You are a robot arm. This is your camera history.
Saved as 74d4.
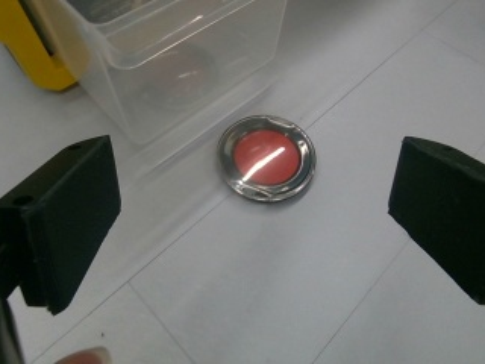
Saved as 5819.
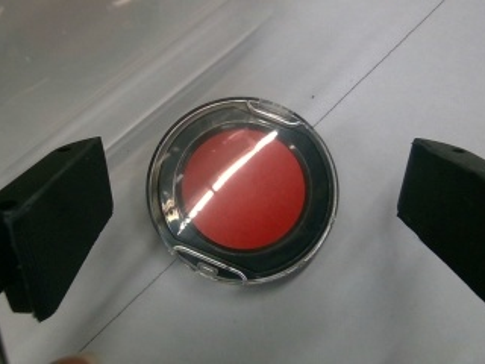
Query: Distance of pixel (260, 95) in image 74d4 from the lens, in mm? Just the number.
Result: 241
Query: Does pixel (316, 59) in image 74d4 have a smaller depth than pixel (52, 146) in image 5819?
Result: No
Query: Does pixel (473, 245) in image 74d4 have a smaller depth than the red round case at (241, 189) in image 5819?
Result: Yes
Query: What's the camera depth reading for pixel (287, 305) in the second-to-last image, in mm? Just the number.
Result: 171
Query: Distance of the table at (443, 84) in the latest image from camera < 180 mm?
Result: Yes
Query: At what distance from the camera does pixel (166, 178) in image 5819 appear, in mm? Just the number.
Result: 109
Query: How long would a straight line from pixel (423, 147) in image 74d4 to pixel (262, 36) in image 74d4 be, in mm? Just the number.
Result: 147
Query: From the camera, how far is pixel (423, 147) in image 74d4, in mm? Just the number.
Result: 88
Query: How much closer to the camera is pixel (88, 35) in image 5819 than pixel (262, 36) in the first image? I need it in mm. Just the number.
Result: 76
